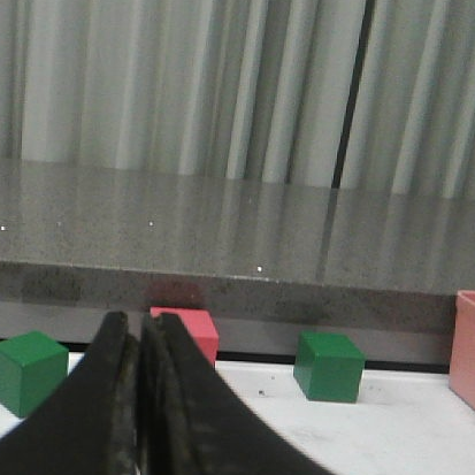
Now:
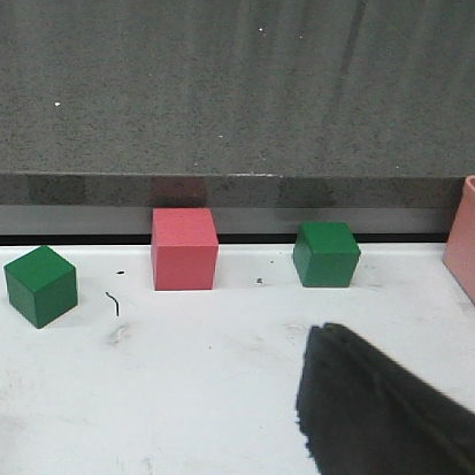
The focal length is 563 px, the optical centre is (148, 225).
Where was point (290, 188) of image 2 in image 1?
[287, 296]
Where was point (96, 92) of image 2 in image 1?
[96, 220]
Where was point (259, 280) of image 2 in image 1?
[261, 392]
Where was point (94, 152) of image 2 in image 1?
[94, 254]
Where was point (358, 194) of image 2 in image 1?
[354, 308]
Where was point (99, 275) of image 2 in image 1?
hidden
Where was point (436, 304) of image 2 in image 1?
[450, 421]
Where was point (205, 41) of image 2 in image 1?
[197, 200]
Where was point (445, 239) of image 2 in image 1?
[447, 369]
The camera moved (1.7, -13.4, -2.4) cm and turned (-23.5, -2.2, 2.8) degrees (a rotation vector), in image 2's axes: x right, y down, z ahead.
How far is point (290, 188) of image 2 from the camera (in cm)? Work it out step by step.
Same point in image 1: (287, 296)
Lens distortion: small
Without the rotation = (287, 296) rotated by (23.5, 2.2, -2.8) degrees = (314, 52)
Disparity in y = 52 − 188 = -136 px
Pixels from centre = 52 − 225 = -173 px
Depth = (focal length × move down − pixels from centre × move ahead) / disparity = (563 × (-13.4) − (-173) × (-2.4)) / (-136) = (-7544.2 − 415.2) / (-136) = -7959.4 / (-136) = 58.5 cm
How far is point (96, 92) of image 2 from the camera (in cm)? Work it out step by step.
Same point in image 1: (96, 220)
Lens distortion: small
Without the rotation = (96, 220) rotated by (23.5, 2.2, -2.8) degrees = (108, -23)
Disparity in y = -23 − 92 = -115 px
Pixels from centre = -23 − 225 = -248 px
Depth = (focal length × move down − pixels from centre × move ahead) / disparity = (563 × (-13.4) − (-248) × (-2.4)) / (-115) = (-7544.2 − 595.2) / (-115) = -8139.4 / (-115) = 70.8 cm
